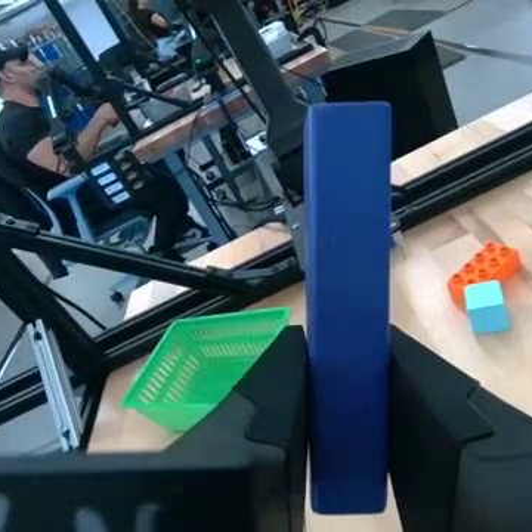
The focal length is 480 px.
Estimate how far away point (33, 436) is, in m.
0.571
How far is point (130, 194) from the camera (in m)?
1.794
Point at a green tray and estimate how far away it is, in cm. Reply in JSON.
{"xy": [210, 346], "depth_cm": 49.9}
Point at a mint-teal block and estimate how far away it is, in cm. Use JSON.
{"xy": [486, 311], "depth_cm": 37.9}
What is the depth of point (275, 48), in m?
1.763
